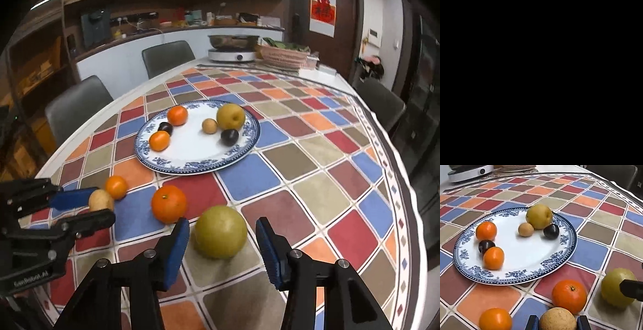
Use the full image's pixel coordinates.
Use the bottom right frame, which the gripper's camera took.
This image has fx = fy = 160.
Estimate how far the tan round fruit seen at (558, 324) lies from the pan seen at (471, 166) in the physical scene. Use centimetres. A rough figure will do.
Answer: 82
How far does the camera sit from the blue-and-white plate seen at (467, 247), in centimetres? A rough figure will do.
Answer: 27
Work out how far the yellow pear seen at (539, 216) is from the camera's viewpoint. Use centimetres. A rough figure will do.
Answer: 29
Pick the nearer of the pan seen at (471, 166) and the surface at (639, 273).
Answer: surface at (639, 273)
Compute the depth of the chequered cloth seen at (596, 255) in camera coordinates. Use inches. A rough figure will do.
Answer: 10
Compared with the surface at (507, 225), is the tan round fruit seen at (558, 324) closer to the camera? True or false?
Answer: true
